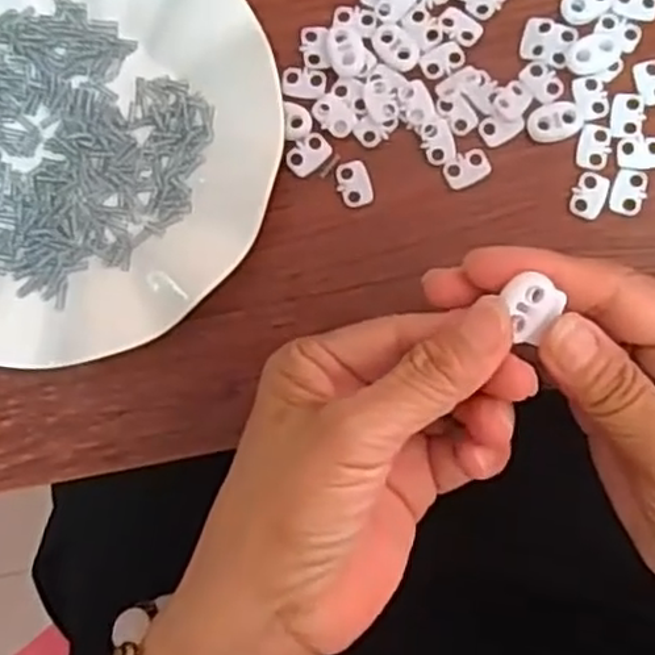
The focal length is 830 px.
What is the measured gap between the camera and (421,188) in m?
0.340

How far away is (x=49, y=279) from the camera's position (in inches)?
13.31

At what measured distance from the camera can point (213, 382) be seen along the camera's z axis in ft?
1.122

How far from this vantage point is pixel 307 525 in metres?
0.235

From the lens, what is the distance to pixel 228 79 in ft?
1.088

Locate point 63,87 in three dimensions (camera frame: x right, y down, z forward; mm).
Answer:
(-113, -103, 348)

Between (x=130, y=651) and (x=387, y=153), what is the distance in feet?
0.675

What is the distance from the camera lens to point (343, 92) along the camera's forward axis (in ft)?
1.122

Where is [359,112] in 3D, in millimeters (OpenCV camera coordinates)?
(13, -90, 340)

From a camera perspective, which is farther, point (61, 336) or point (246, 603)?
point (61, 336)

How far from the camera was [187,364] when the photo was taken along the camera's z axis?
34.0cm

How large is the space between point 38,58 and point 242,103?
0.313 ft

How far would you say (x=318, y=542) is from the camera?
0.237 m

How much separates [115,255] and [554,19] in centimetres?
20.7

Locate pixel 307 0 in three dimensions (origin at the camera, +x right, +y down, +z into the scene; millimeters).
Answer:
(-9, -140, 346)

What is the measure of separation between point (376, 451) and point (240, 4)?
0.192 metres

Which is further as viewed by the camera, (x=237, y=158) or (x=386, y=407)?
(x=237, y=158)

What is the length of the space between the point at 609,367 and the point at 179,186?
18.4cm

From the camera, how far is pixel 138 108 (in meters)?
0.344

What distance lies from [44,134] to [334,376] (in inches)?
6.85
